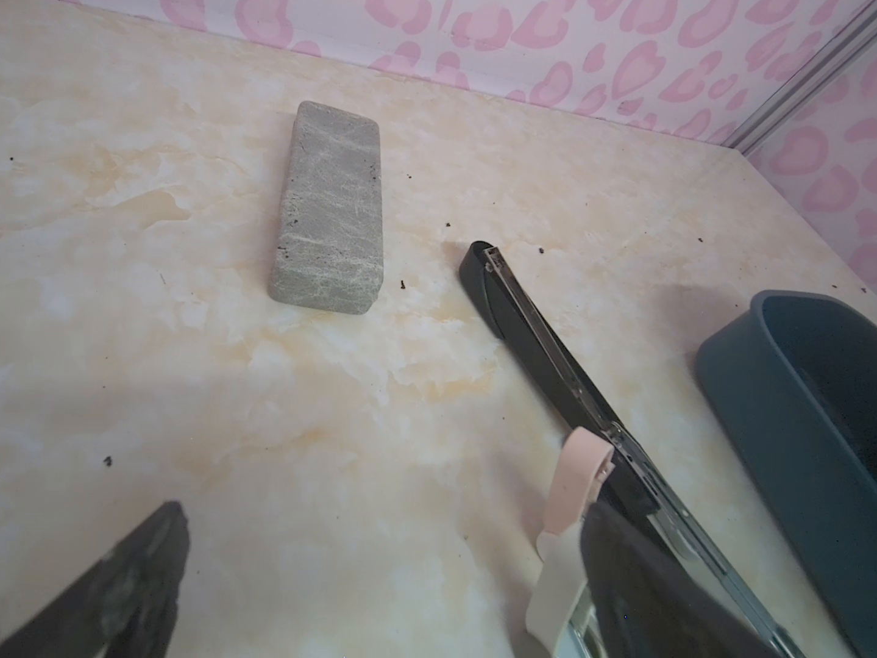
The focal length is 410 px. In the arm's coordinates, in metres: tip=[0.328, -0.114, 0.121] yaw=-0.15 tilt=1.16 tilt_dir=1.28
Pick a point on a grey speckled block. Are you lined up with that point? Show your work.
Grey speckled block: pixel (328, 263)
Where the gripper would land if lowered straight down: (296, 582)
Offset right in the image ≈ -0.004 m
Offset up in the image ≈ 0.142 m
Image right, in the arm's axes = (cos(yaw), sin(yaw)) = (cos(-0.15), sin(-0.15)) = (0.989, -0.149)
Image up, in the arm's axes = (-sin(yaw), cos(yaw)) = (0.149, 0.989)
Move = offset right × image right + offset up × image up = -0.004 × (0.989, -0.149) + 0.142 × (0.149, 0.989) = (0.017, 0.141) m
Goal = tip + move = (0.328, -0.114) + (0.017, 0.141) = (0.345, 0.027) m
Length of the move = √(0.017² + 0.141²) = 0.142 m
Lined up (within 0.02 m)? 0.142 ≥ 0.02, so no
